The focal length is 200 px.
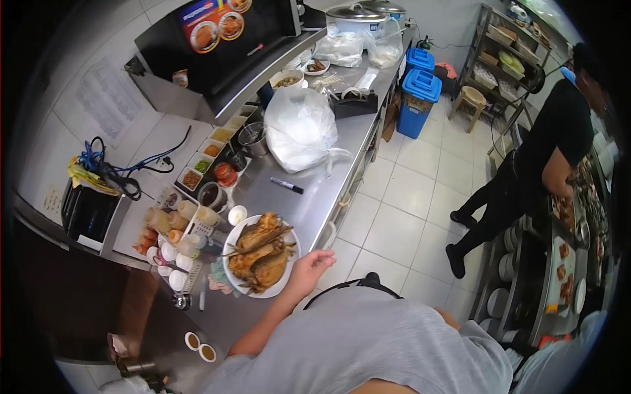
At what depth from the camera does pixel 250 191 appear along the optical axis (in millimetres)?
732

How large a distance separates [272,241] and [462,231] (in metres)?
1.506

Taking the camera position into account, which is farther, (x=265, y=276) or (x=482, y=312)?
(x=482, y=312)

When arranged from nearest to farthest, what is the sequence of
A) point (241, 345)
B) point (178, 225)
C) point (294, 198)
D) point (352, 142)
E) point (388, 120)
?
point (241, 345) < point (178, 225) < point (294, 198) < point (352, 142) < point (388, 120)

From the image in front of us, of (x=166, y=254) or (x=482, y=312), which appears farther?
(x=482, y=312)

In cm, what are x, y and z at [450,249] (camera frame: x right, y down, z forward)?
(100.7, 36.3, 126.8)

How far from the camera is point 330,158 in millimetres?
688

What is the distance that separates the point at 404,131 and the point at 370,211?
0.876m

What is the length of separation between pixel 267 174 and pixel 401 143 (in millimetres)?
1452

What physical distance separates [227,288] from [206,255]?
0.606 feet

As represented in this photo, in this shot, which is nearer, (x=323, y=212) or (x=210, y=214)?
(x=210, y=214)

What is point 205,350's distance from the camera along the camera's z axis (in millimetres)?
474

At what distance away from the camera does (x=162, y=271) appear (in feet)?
1.819

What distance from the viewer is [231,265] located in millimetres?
553

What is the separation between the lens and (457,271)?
1.215 meters

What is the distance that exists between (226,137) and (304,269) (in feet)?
2.069

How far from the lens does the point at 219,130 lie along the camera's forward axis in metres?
0.762

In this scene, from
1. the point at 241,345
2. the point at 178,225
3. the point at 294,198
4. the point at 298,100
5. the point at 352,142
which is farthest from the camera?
the point at 352,142

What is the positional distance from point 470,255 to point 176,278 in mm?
1800

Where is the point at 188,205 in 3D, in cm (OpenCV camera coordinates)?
(-39.5, 1.1, 52.5)

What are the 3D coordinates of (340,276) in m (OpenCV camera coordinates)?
(0.158, 0.526, 1.349)

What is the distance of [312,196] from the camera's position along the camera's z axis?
0.677m

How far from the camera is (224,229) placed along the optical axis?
0.636m
